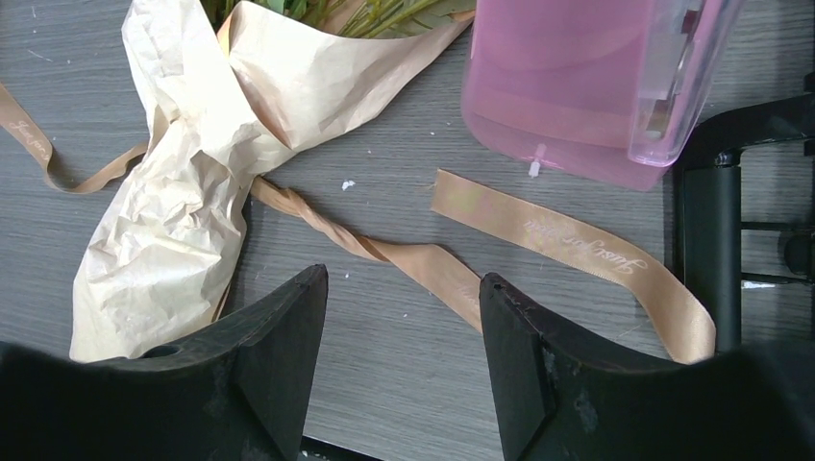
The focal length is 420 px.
What's the z-distance of the tan ribbon near column 505, row 216 from the camera? Measure in centimeters.
Answer: 25.0 cm.
If you want to line up with the glossy pink box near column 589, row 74, is it a left or a right move?
Answer: Right.
Does the tan ribbon near column 505, row 216 sit on the left-hand side of the gripper in this picture? Answer yes or no.
Answer: No.
